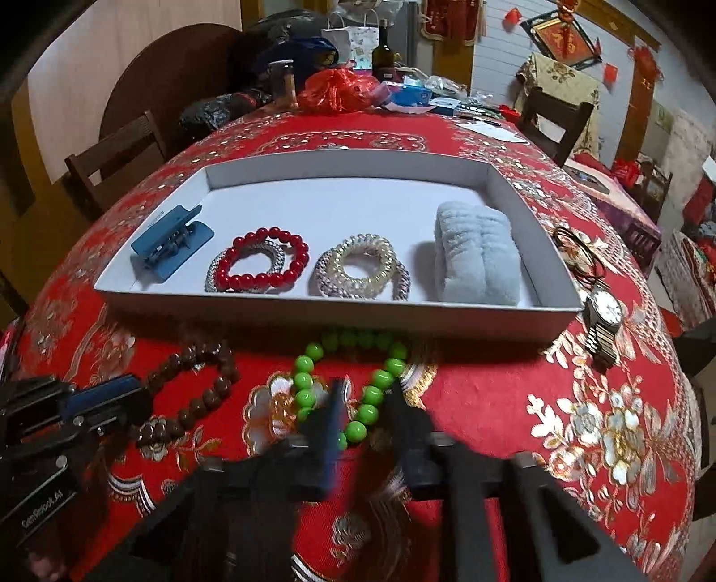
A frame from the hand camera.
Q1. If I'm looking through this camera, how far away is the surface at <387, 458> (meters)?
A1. About 0.113 m from the camera.

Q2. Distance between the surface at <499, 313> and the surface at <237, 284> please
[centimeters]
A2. It comes to 14.9 cm.

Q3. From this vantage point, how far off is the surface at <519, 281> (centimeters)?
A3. About 13.1 cm from the camera.

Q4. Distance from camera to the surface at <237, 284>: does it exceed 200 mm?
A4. No.

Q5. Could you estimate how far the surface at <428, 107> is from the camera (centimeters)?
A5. That's 53.3 cm.

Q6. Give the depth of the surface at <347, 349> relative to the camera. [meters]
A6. Estimated at 0.148 m.

